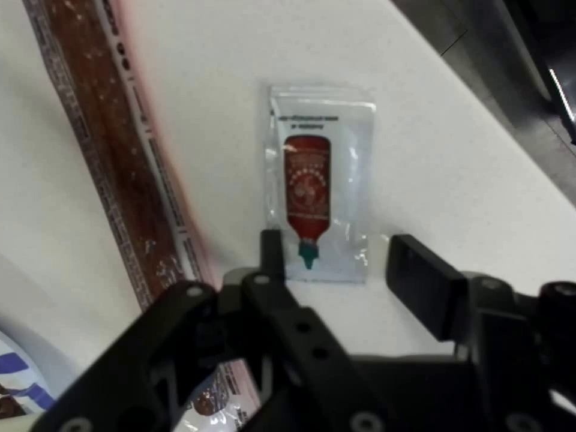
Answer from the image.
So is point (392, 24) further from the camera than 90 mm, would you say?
yes
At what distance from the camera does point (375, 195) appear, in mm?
162
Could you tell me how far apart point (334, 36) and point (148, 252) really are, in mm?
98
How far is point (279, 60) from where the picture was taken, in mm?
145
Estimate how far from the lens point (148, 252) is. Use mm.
158
